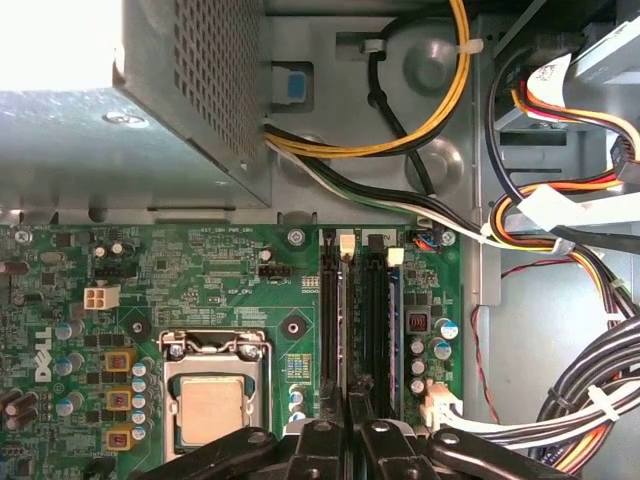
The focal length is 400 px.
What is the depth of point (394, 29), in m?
0.199
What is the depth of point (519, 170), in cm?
19.5
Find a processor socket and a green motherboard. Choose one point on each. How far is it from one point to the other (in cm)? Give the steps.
Processor socket: at (212, 401), depth ~ 18.3 cm
Green motherboard: at (201, 281), depth ~ 19.0 cm
Difference across the image ~ 5.5 cm
Depth difference = 19.0 - 18.3 = 0.7 cm
Distance = sqrt(difference across the image**2 + depth difference**2) = sqrt(5.5**2 + 0.7**2) = 5.5 cm
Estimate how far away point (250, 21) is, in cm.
14.2
